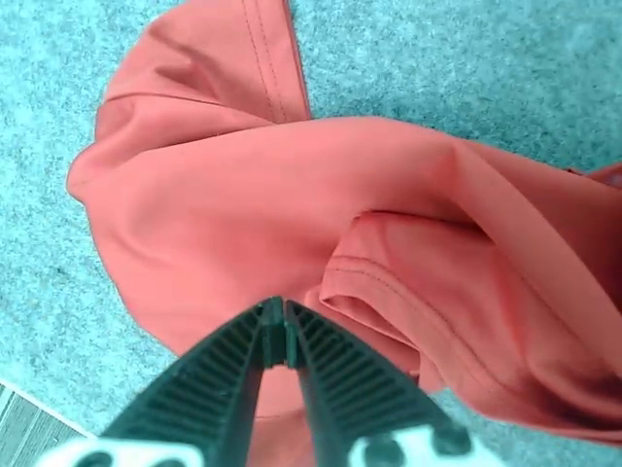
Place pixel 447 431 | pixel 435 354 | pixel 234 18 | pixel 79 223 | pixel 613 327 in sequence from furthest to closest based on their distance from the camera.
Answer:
pixel 79 223
pixel 234 18
pixel 435 354
pixel 613 327
pixel 447 431

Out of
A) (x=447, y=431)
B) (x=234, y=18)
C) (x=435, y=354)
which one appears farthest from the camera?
(x=234, y=18)

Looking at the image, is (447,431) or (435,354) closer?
(447,431)

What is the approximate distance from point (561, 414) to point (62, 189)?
0.24m

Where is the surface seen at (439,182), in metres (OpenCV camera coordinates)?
(0.048, -0.019, 0.160)

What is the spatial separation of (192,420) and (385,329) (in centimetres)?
9.8

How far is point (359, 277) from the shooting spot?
16.0 centimetres

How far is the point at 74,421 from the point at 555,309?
250 millimetres

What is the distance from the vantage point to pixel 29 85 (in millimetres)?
214

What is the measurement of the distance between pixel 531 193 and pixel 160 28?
0.556 feet

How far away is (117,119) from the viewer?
178mm

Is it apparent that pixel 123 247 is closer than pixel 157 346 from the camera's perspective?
Yes

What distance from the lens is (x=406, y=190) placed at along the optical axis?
0.558 ft

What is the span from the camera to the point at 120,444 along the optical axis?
7.4 cm

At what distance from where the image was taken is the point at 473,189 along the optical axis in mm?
150

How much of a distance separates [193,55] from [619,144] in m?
0.19

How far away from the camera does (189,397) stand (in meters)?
0.09

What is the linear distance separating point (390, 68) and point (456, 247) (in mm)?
84

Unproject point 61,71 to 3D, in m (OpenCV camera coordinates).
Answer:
(-0.119, -0.078, 0.211)

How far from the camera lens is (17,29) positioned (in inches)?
8.25

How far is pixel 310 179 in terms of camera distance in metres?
0.17

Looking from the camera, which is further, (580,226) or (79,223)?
(79,223)

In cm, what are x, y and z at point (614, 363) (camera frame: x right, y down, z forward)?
(9.7, 4.1, 13.9)
